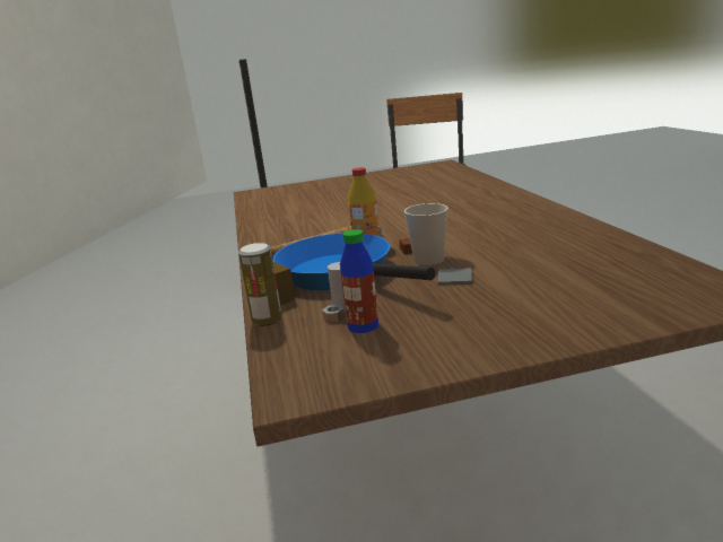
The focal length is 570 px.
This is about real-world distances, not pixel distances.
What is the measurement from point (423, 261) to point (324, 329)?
1.014 ft

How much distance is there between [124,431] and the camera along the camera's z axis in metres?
1.921

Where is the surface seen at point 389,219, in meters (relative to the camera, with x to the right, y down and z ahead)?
(0.073, -0.135, 1.484)

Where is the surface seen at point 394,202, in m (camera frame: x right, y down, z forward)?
(0.096, -0.198, 1.640)

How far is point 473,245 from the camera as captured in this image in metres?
1.231

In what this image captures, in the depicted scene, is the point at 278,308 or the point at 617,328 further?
the point at 278,308

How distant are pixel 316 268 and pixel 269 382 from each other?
428 mm

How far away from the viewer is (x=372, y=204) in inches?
48.80

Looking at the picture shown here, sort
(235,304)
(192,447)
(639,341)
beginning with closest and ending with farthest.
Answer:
(639,341)
(192,447)
(235,304)

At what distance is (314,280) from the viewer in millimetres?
1064

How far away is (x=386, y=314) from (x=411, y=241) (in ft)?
0.790

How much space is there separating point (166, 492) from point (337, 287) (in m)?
1.035

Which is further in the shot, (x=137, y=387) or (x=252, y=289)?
(x=137, y=387)

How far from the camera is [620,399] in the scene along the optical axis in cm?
181.0

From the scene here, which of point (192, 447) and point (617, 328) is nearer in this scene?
point (617, 328)

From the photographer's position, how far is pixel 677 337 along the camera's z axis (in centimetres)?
80.4

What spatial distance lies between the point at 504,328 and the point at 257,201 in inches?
45.44

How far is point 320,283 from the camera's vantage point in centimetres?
106.9

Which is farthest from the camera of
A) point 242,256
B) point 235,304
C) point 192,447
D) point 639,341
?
point 235,304

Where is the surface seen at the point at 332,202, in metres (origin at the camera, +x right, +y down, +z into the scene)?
(-0.087, -0.207, 1.715)

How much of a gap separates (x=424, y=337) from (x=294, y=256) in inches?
17.46

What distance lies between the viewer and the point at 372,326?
0.904 m

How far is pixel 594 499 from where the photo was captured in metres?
1.438
